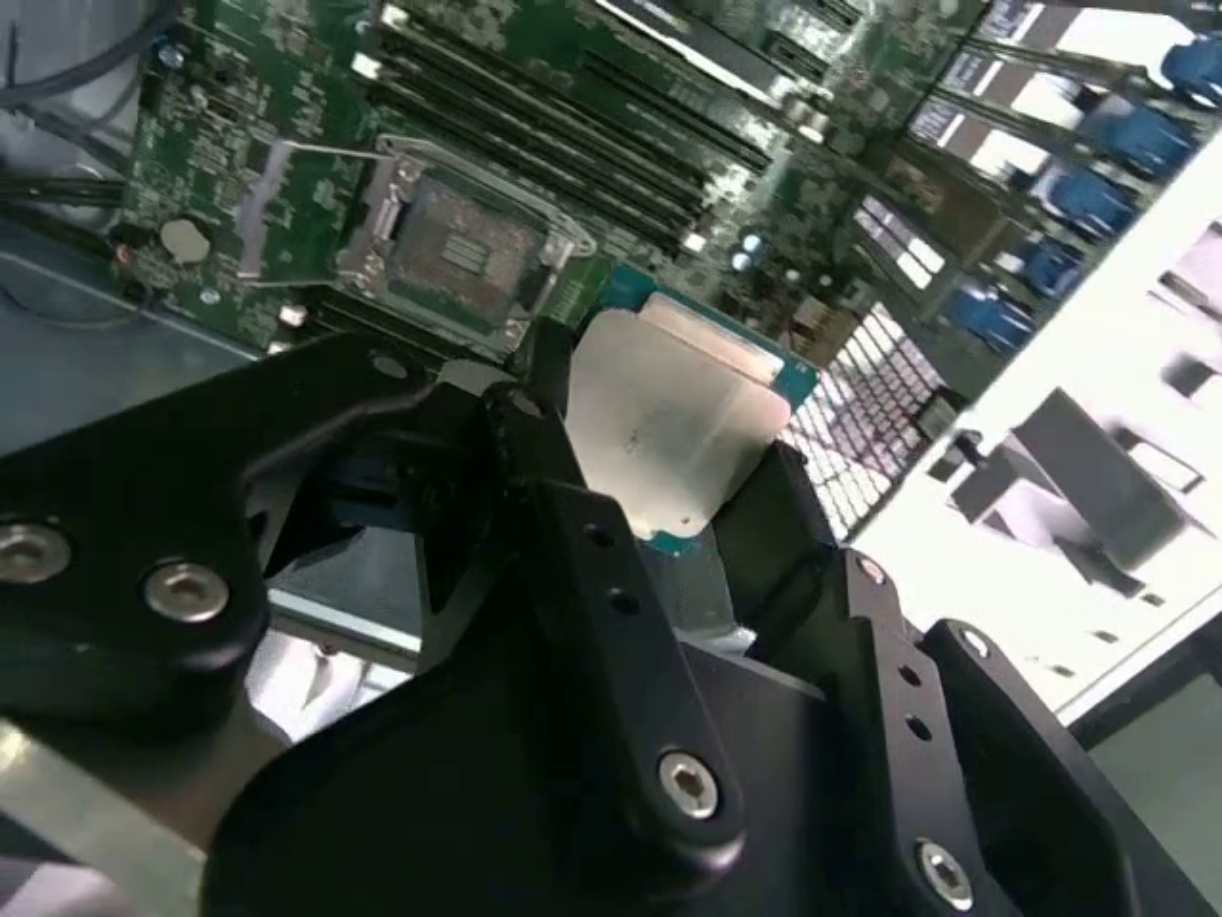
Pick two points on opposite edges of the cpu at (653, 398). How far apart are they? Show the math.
Real span ≈ 4.2 cm
Edge pixels: (579, 342), (749, 471)
Span in pixels = sqrt((749 - 579)^2 + (471 - 342)^2) = 213 px
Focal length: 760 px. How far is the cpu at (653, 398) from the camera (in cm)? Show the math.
Distance = focal length * real span / span in pixels = 760 * 4.2 / 213 = 15.0 cm
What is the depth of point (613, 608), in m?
0.076
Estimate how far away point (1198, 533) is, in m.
0.281
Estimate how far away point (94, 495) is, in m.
0.064
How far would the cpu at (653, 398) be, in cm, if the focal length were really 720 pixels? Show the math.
Distance = focal length * real span / span in pixels = 720 * 4.2 / 213 = 14.2 cm
